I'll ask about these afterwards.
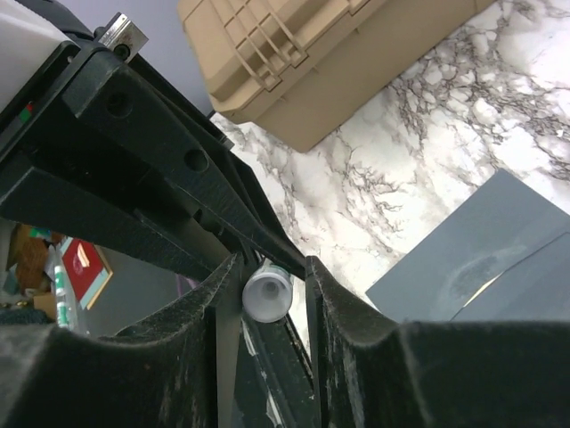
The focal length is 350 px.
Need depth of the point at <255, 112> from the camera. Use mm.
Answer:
421
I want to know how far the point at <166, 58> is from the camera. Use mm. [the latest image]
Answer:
663
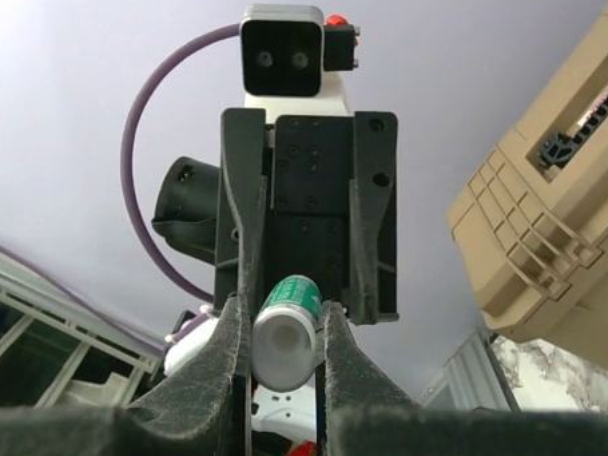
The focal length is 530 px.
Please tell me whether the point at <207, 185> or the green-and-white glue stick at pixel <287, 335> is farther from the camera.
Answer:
point at <207, 185>
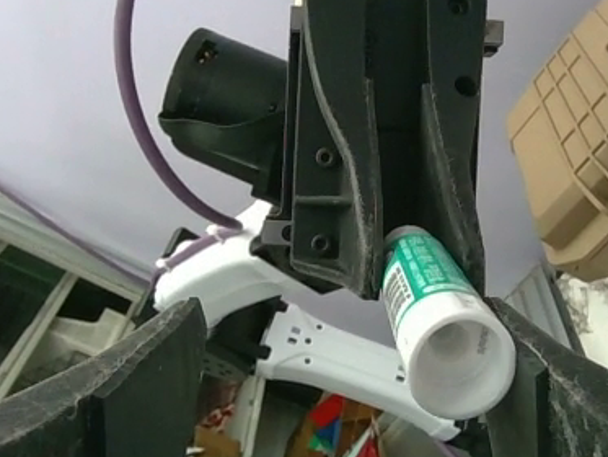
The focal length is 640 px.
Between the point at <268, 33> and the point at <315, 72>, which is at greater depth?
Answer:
point at <268, 33>
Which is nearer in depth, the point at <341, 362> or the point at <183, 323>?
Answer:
point at <183, 323>
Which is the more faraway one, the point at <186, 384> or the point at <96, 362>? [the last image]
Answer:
point at <186, 384>
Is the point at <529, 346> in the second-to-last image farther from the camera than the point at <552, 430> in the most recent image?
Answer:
yes
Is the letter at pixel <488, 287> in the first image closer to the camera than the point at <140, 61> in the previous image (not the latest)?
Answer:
yes
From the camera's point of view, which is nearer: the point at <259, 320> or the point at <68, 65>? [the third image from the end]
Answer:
point at <68, 65>
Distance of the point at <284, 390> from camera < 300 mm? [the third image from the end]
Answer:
no
